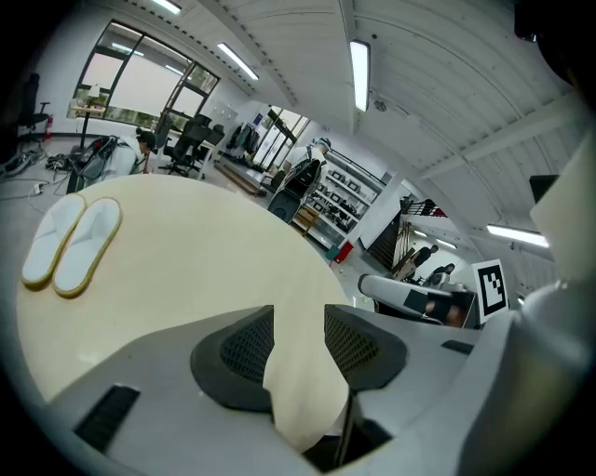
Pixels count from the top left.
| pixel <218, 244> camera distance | 38.3 centimeters |
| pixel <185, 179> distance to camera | 54.9 centimeters |
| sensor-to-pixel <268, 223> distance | 71.3 centimeters |
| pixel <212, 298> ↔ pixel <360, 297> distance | 262.0 centimeters |
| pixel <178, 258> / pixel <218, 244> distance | 13.2 centimeters |
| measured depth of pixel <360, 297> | 231.8 centimeters |
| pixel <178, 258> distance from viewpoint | 25.8 centimeters |
